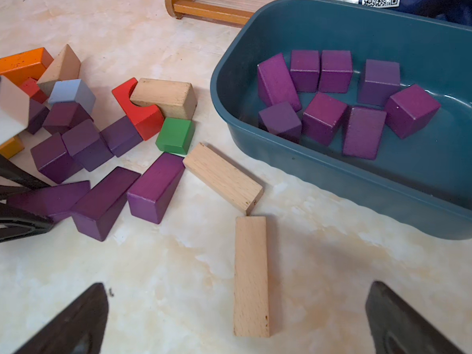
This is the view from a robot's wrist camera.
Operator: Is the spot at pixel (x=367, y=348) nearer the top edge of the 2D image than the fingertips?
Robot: No.
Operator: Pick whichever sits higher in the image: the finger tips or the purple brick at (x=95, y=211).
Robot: In the image, the purple brick at (x=95, y=211) appears higher than the finger tips.
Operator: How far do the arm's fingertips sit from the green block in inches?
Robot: Close to 7.4 inches.
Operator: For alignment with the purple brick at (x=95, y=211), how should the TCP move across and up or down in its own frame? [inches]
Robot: Shift 4.7 inches left and 2.3 inches down.
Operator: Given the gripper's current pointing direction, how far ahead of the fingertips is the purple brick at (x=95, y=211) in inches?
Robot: 4.5 inches.
